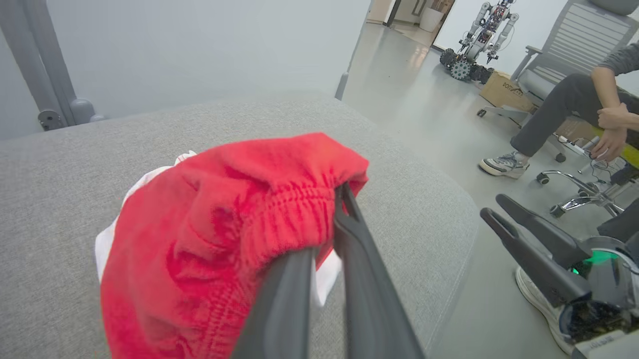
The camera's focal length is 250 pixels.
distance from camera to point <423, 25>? 4.321 m
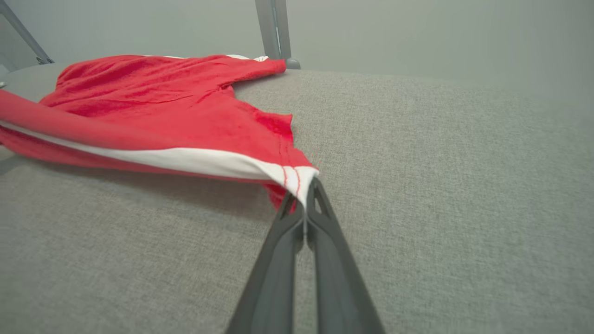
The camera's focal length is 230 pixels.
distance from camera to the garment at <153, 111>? 0.230 m
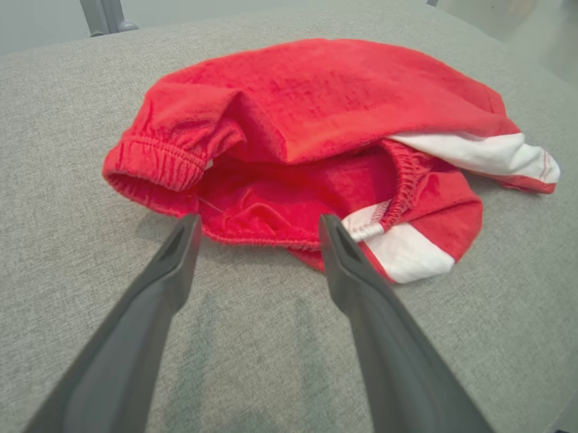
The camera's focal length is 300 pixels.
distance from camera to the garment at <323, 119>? 0.165 m
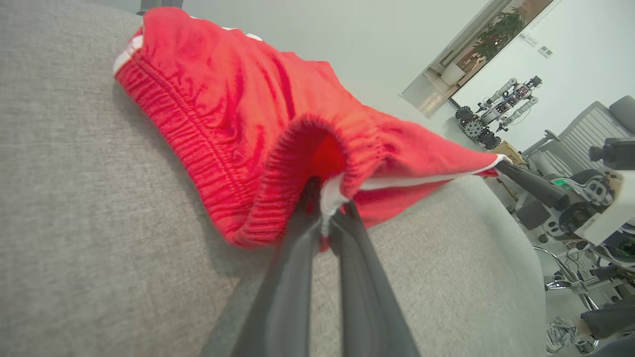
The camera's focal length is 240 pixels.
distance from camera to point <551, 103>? 2.808 m
